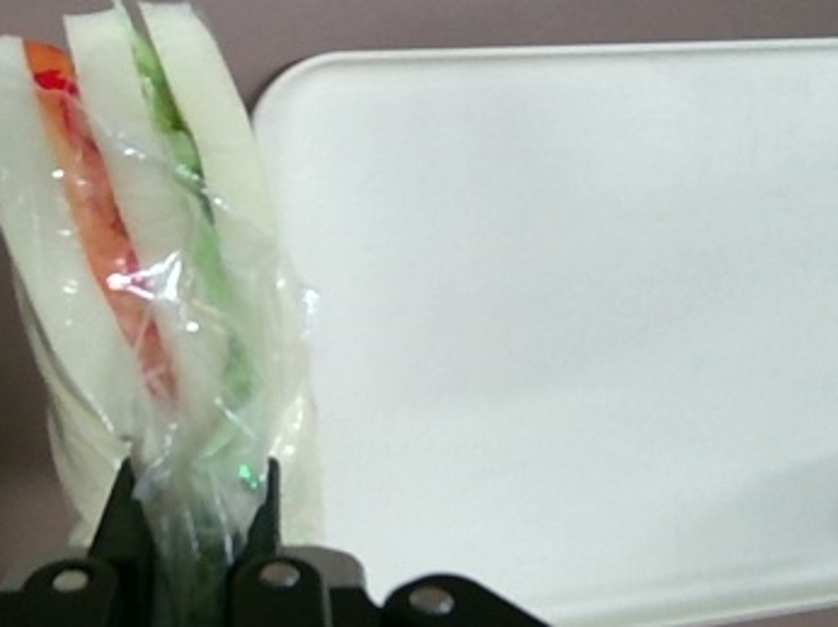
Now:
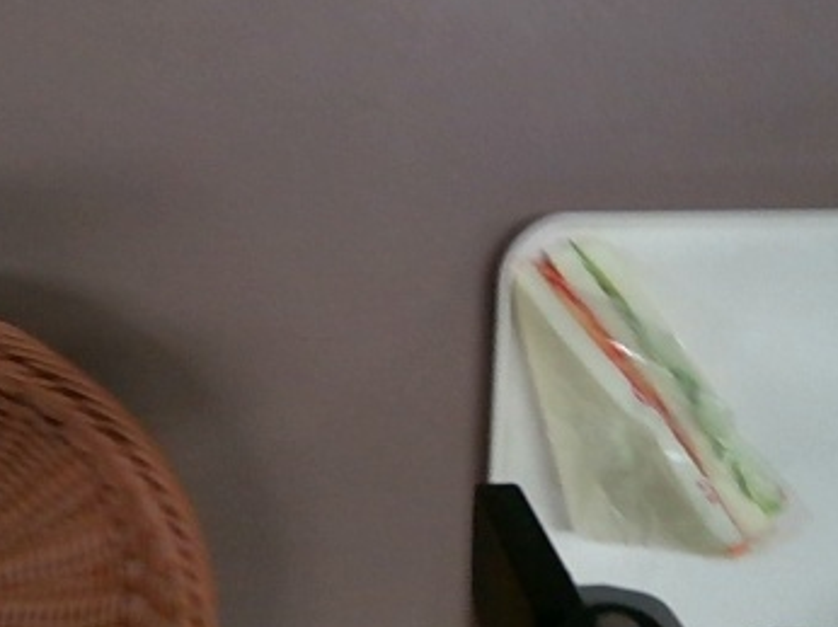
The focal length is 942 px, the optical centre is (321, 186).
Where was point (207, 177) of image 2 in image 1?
out of view
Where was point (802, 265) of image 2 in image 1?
[649, 109]
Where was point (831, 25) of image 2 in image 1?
out of view
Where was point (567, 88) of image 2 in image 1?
out of view
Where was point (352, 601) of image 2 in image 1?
hidden
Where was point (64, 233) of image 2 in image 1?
out of view
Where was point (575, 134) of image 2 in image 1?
out of view
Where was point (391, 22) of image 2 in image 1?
out of view
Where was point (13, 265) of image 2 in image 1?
out of view
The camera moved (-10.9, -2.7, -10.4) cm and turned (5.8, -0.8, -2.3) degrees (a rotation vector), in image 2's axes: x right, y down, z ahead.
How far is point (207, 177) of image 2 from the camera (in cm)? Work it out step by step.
In image 1: out of view, so can't triangulate
Depth by eye: about 42.3 cm
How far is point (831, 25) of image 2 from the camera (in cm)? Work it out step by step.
In image 1: out of view, so can't triangulate
Depth by eye: about 45.9 cm
